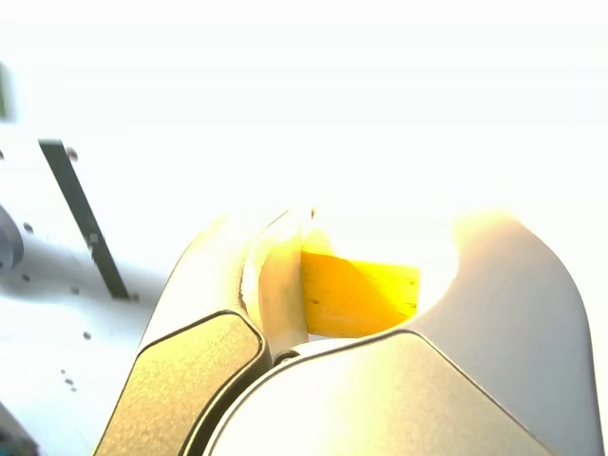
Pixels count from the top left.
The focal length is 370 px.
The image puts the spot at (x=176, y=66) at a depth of 20.7cm.
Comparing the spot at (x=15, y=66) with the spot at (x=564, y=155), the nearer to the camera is the spot at (x=564, y=155).
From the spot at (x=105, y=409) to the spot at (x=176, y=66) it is 45.4cm.
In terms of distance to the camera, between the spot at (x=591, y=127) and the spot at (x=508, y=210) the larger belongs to the spot at (x=508, y=210).
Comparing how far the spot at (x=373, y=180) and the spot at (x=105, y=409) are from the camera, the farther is the spot at (x=105, y=409).
